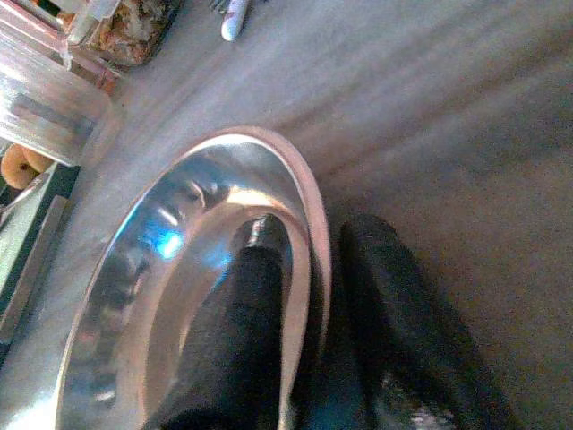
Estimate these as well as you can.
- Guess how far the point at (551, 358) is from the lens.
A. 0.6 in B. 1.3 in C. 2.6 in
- C
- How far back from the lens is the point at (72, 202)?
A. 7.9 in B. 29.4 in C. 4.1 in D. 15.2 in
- D
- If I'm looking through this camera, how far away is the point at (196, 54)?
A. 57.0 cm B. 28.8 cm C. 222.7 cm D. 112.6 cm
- B
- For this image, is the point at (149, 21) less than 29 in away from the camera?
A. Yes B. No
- A
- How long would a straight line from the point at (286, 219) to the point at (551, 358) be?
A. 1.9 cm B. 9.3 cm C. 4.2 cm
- B
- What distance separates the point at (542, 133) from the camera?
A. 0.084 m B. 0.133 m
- A
